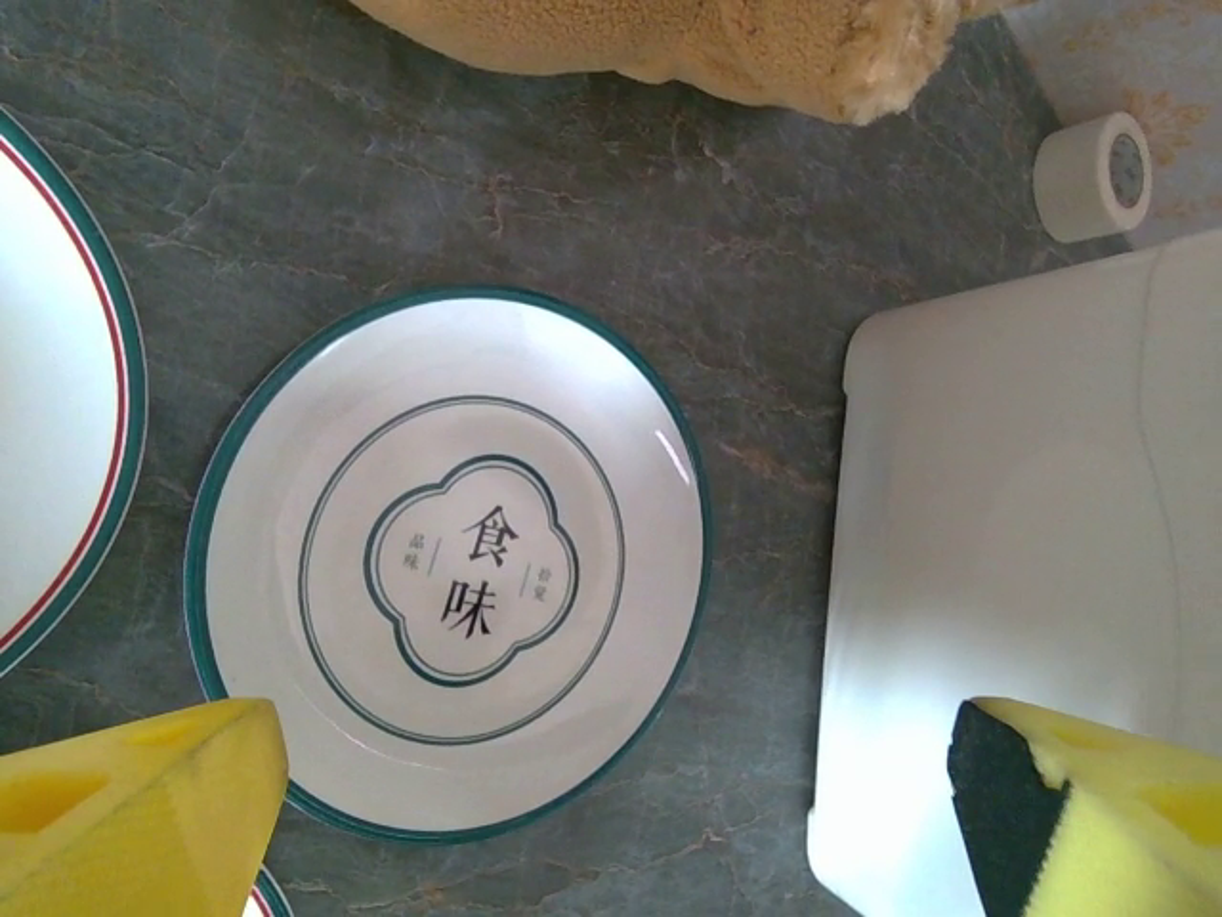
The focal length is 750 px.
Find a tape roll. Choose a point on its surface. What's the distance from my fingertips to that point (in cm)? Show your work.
Where the fingertips would meet: at (611, 738), depth ≈ 9.4 cm
Tape roll: at (1093, 176), depth ≈ 41.7 cm
Forward = object depth − fingertip depth = 41.7 − 9.4 = 32.3 cm
Right of the fingertips ≈ 27.5 cm
Down from the fingertips ≈ -19.4 cm
Total distance = √(forward² + right² + down²) = √(32.3² + 27.5² + (-19.4)²) = 46.6 cm
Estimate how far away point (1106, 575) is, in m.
0.249
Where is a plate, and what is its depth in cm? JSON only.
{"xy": [449, 562], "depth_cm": 24.9}
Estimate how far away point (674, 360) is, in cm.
30.4
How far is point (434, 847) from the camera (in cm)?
25.5
